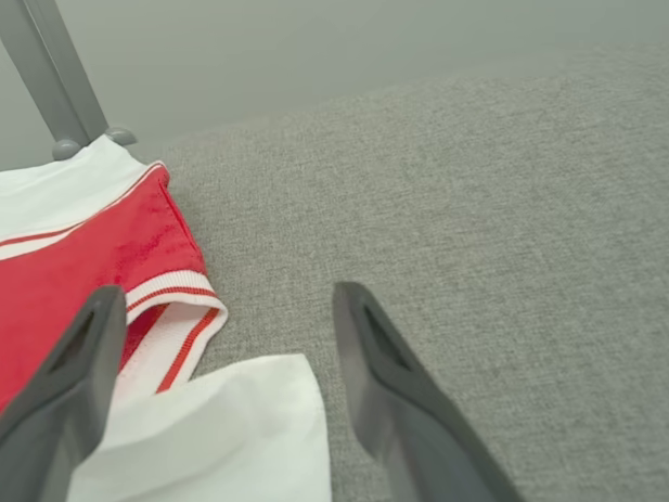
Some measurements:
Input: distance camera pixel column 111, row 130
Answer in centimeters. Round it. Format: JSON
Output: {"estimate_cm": 61}
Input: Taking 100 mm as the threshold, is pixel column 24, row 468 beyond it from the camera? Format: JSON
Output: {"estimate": false}
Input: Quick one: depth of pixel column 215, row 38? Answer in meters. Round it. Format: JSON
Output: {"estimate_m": 0.56}
